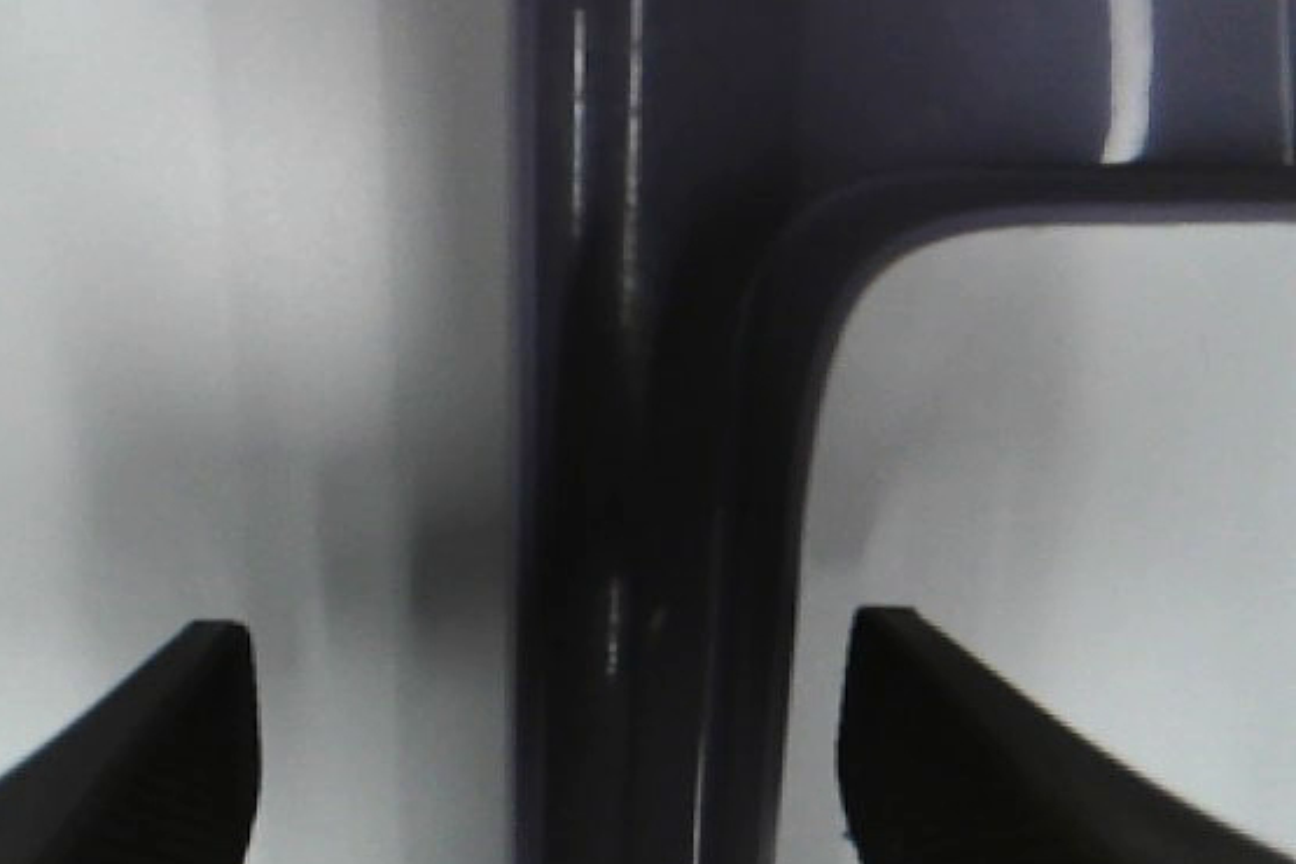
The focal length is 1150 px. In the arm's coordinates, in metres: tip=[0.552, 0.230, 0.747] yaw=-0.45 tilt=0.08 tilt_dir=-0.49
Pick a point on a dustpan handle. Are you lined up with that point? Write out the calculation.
Dustpan handle: pixel (619, 472)
Spot straight below the gripper: (531, 611)
Gap right in the image ≈ 0.011 m
Gap up in the image ≈ 0.016 m
Image right, in the arm's axes = (cos(yaw), sin(yaw)) = (cos(-0.45), sin(-0.45)) = (0.900, -0.435)
Image up, in the arm's axes = (-sin(yaw), cos(yaw)) = (0.435, 0.900)
Move = gap right * image right + gap up * image up = 0.011 * (0.900, -0.435) + 0.016 * (0.435, 0.900) = (0.017, 0.010) m
Goal = tip + move = (0.552, 0.230) + (0.017, 0.010) = (0.569, 0.240) m
Distance to move = sqrt(0.017^2 + 0.010^2) = 0.01972 m
Lined up (within 0.02 m)? 0.01972 < 0.02, so yes
